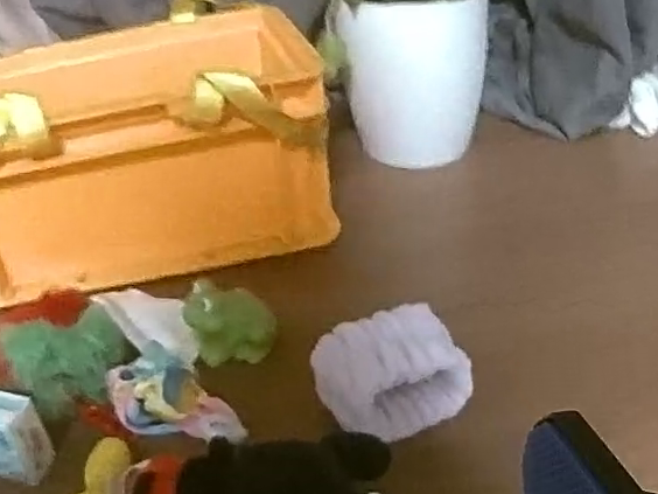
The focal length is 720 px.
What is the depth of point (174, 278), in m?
0.52
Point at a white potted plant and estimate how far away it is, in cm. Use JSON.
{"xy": [421, 69], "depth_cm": 55.8}
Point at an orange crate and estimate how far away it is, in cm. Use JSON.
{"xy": [130, 174], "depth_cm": 47.7}
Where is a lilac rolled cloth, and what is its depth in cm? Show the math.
Position in the image: (394, 378)
Edges: (319, 399), (463, 351)
Span in the image = √((463 − 319)² + (399 − 351)²) = 152 px
Real span ≈ 7.9 cm
Distance from the camera = focal length × real span / span in the image = 720 × 7.9 / 152 = 37.4 cm
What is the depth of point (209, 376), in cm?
42.7
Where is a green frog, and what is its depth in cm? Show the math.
Position in the image: (231, 322)
Edges: (186, 326), (275, 317)
Span in the image = √((275 − 186)² + (326 − 317)²) = 89 px
Real span ≈ 5.6 cm
Distance from the camera = focal length × real span / span in the image = 720 × 5.6 / 89 = 45.3 cm
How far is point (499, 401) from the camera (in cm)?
37.3
